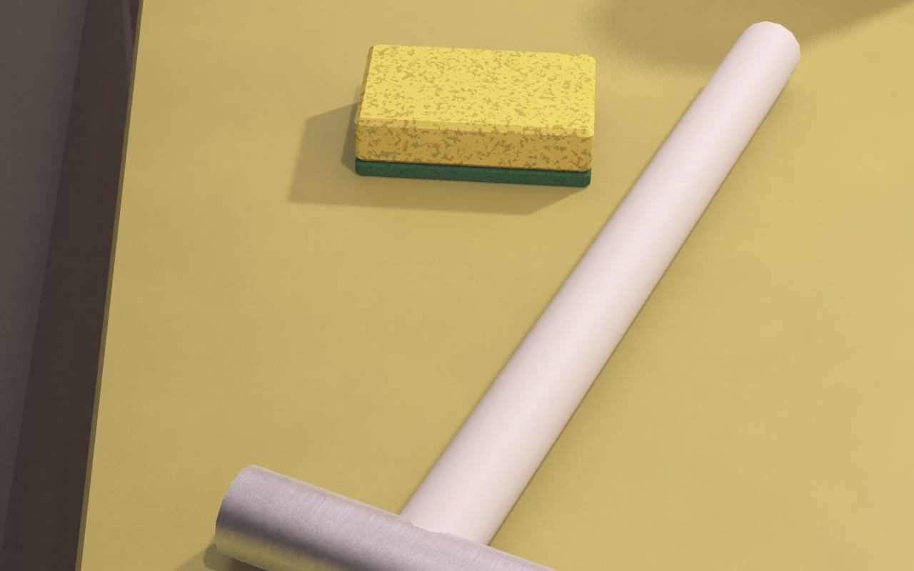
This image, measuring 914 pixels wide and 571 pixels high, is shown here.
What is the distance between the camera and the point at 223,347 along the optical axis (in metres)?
0.619

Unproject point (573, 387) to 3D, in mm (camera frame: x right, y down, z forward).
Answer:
(35, 31, 578)

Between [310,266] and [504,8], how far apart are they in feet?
0.632

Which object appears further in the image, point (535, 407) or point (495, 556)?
point (535, 407)

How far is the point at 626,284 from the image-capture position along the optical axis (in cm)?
61.3

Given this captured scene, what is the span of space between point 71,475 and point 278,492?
237 mm

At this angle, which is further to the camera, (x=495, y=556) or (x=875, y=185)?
(x=875, y=185)

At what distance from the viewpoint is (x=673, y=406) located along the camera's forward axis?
0.600 m

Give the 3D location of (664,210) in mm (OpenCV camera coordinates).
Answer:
(69, -25, 642)

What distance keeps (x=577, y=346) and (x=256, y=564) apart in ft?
0.400

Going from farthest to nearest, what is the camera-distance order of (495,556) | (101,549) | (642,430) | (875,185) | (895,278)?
(875,185) → (895,278) → (642,430) → (101,549) → (495,556)

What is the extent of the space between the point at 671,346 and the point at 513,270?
0.064 meters

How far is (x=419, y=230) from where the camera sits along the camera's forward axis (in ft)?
2.204

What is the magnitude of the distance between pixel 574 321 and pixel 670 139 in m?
0.115

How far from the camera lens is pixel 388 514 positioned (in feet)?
1.721

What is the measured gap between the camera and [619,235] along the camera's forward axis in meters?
0.628

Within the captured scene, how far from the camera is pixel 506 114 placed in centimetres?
68.8

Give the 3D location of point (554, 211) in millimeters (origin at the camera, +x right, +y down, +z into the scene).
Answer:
(35, -26, 682)

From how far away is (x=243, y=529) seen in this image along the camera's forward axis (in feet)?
1.726

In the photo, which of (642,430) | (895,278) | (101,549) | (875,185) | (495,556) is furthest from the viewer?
(875,185)

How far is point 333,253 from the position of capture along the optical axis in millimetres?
661

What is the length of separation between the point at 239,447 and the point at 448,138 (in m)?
0.158

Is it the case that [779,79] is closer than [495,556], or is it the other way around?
[495,556]
